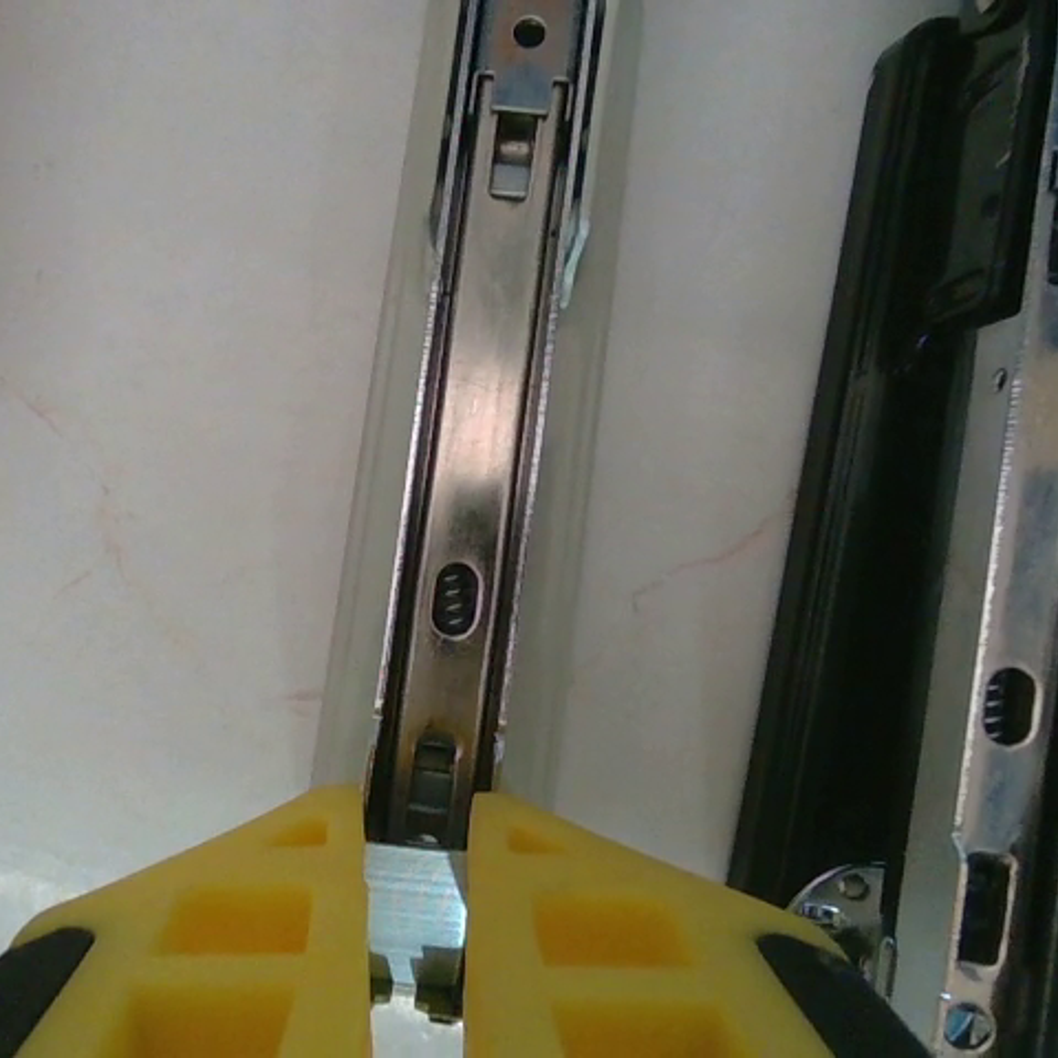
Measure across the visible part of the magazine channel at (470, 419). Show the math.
Actual size ≈ 1.5 cm
Endpoints: (417, 413), (541, 428)
Size in pixels = √((541 - 417)² + (428 - 413)²) = 125 px
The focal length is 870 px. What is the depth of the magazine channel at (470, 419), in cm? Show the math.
Depth = focal length × actual size / size in pixels = 870 × 1.5 / 125 = 10.4 cm
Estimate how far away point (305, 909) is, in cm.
6.9
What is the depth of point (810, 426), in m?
0.128
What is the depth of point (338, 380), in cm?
13.5
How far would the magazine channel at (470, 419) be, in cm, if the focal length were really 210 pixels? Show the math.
Depth = focal length × actual size / size in pixels = 210 × 1.5 / 125 = 2.5 cm
